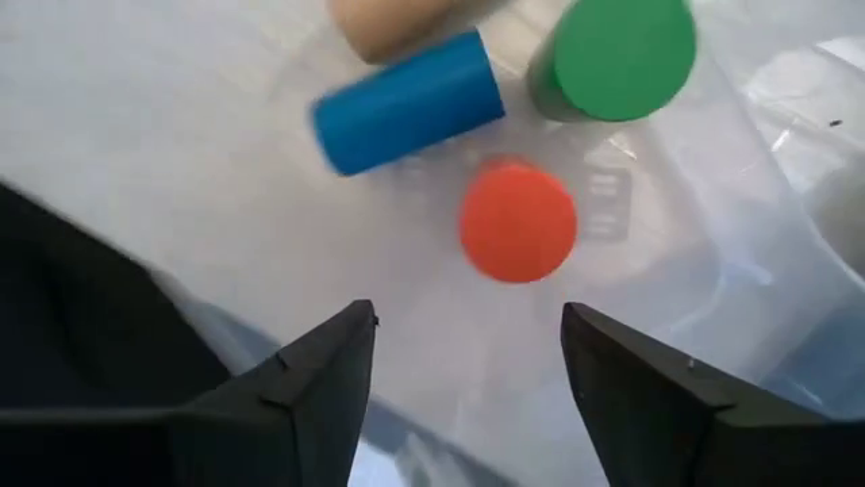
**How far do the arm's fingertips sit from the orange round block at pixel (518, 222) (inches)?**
1.0 inches

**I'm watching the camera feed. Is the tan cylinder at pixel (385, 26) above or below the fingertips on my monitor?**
above

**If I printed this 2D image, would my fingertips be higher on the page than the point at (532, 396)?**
yes

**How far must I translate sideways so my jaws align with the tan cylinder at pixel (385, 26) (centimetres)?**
left by 2.4 centimetres

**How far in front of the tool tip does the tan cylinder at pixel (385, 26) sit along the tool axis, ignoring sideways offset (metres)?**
0.052 metres

